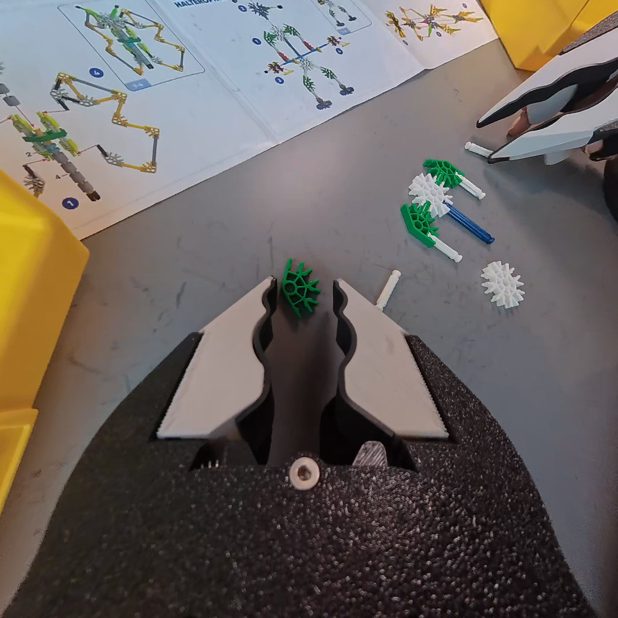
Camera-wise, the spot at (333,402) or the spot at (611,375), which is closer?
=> The spot at (333,402) sits closer.
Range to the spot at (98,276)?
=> About 0.130 m from the camera.
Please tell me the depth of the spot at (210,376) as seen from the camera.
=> 0.078 m.
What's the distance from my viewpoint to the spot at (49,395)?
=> 0.113 m or so.
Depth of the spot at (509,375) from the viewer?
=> The spot at (509,375) sits about 0.189 m away.
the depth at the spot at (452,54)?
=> The depth is 0.280 m.
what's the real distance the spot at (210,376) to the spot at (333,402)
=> They're about 0.089 m apart.
